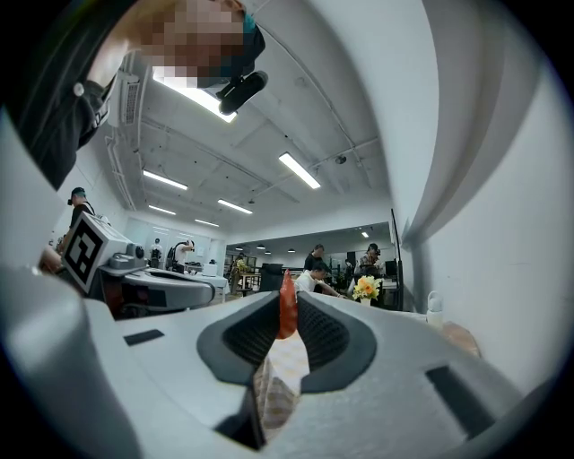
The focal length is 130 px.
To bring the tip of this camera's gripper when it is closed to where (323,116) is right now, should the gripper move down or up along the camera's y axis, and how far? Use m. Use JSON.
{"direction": "up", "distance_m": 1.760}

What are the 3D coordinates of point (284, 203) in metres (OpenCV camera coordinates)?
(-0.136, -0.869, 5.218)

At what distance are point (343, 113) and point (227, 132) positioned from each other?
6.785ft

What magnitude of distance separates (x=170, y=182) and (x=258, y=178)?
2.335 m

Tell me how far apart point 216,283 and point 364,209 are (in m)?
3.838

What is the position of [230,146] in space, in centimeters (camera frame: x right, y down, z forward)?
(-123.5, -171.8, 254.2)

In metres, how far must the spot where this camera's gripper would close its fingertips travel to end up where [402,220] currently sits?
2.258

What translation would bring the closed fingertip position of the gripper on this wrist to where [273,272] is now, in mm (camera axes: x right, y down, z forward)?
(-234, 694, 1973)

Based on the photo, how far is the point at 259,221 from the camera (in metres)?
6.089

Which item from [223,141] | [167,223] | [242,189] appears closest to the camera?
[223,141]

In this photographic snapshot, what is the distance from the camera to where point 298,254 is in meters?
5.771

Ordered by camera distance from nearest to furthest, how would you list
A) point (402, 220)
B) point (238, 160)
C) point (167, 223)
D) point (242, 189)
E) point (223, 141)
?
point (402, 220) < point (223, 141) < point (238, 160) < point (242, 189) < point (167, 223)

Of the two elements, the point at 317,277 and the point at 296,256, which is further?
the point at 296,256

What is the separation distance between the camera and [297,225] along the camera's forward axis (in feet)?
15.134

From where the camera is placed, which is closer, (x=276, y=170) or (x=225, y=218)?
(x=276, y=170)

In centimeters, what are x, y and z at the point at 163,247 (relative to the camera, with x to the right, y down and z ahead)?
(-574.9, 100.5, 489.8)

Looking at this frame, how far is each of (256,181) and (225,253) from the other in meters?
4.067

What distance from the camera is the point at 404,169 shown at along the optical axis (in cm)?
85.9

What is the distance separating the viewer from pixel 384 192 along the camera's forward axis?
2.899 meters

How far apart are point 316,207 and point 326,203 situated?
0.354 meters

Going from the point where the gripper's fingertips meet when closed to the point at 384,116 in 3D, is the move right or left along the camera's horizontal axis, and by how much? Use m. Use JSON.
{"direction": "right", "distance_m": 0.843}

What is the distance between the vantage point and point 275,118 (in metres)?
1.819

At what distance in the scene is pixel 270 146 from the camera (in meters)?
2.556

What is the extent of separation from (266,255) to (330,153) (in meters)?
5.079

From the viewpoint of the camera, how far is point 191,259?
5.539 m

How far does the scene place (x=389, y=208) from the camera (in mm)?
2753

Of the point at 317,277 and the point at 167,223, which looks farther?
the point at 167,223
